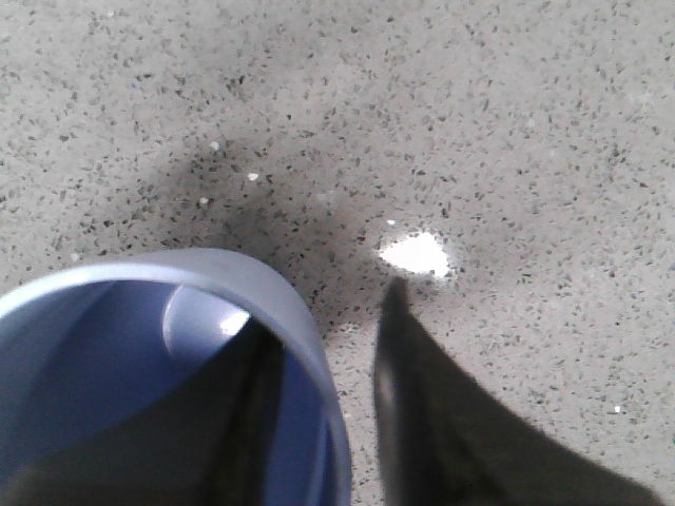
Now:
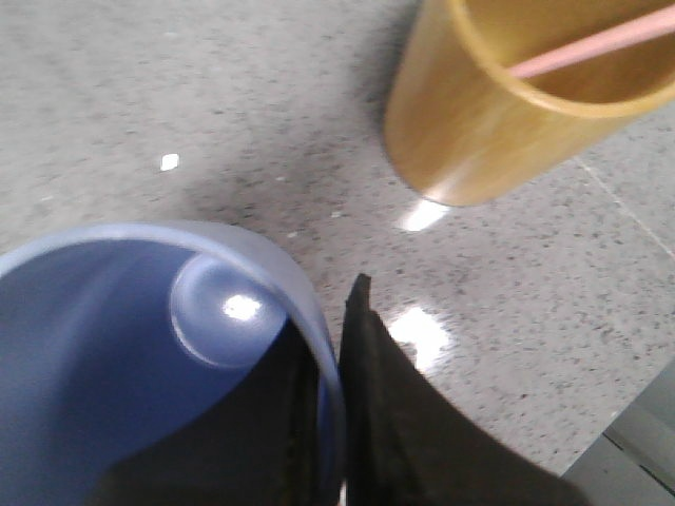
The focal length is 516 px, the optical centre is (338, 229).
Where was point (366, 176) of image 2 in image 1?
out of view
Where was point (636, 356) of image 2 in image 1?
out of view
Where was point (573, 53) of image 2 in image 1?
out of view
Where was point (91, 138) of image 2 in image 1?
out of view
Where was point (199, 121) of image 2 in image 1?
out of view
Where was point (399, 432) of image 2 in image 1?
on the gripper
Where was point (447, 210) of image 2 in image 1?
out of view
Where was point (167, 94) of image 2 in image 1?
out of view
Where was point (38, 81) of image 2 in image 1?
out of view
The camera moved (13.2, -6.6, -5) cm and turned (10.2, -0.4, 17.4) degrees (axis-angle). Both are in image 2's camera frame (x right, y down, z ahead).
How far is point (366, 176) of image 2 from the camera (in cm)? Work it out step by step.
In image 1: out of view, so can't triangulate
Estimated depth ≈ 26.1 cm
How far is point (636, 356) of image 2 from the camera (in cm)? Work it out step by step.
In image 1: out of view, so can't triangulate
Estimated depth ≈ 25.3 cm
